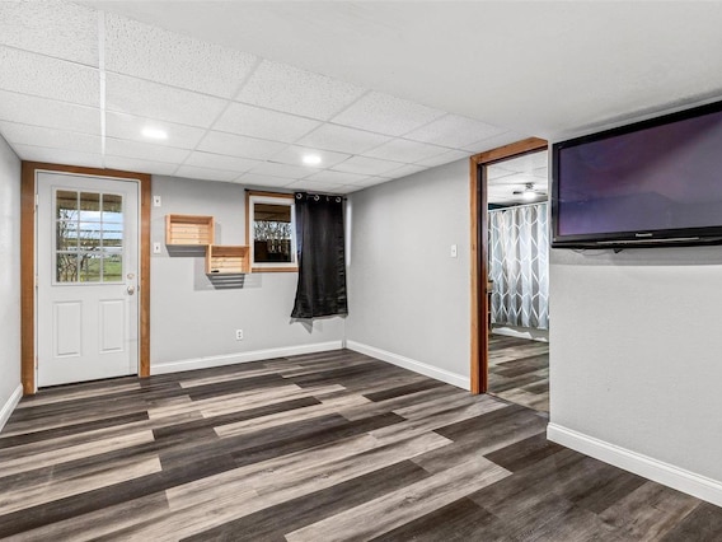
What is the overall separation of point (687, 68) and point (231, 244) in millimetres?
4532

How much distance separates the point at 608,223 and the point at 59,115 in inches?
143

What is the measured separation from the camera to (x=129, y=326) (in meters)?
4.56

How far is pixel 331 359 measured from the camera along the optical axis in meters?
5.29

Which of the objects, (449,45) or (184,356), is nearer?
(449,45)

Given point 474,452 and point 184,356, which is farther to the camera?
point 184,356

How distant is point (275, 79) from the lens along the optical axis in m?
2.29

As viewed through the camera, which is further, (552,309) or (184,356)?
(184,356)

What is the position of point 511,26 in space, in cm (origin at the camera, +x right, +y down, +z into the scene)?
(57, -92, 150)

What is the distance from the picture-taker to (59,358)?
4239 millimetres

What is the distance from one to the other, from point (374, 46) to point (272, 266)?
13.1 feet

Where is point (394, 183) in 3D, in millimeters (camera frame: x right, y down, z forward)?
(417, -1061, 4938)

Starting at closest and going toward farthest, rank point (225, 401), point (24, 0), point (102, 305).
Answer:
1. point (24, 0)
2. point (225, 401)
3. point (102, 305)

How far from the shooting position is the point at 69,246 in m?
4.31

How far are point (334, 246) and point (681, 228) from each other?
13.8 feet

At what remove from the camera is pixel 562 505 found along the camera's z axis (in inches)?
81.4

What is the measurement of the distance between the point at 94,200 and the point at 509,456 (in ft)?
15.2

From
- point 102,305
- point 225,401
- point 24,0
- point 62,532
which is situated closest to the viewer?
point 24,0

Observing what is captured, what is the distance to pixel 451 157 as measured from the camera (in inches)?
152

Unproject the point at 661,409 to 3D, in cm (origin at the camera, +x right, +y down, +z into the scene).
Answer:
(172, 79, 227)

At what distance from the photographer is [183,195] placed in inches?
190

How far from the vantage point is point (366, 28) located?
156 cm

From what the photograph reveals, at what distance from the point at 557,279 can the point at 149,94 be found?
9.52 ft
